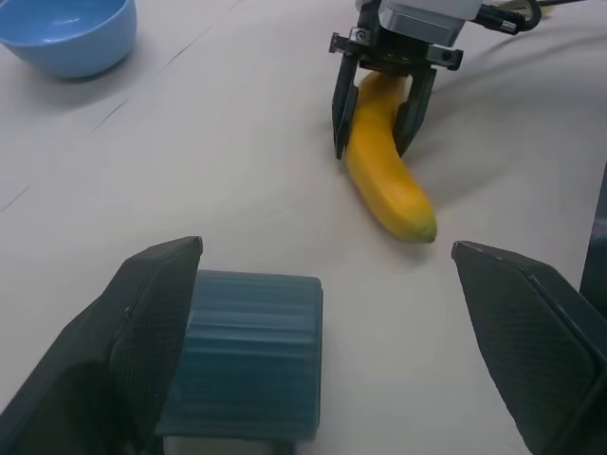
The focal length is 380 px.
Where in the image do you see the banana, and how far from the camera (in centimetres)?
(387,175), 24.8 cm

